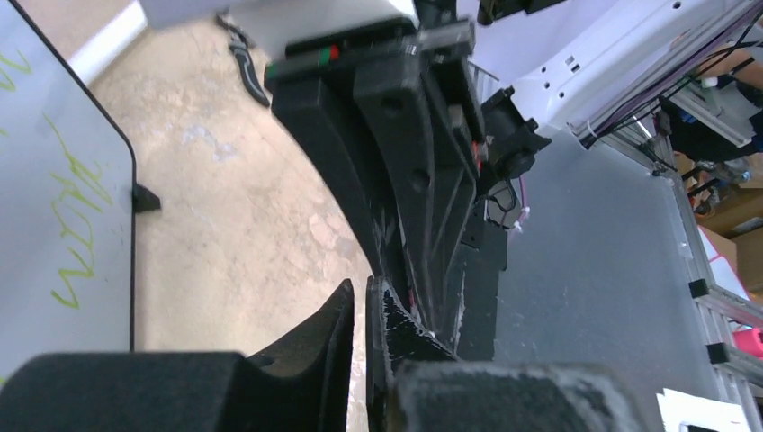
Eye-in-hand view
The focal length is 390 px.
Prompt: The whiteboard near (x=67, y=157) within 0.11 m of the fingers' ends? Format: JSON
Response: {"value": false}

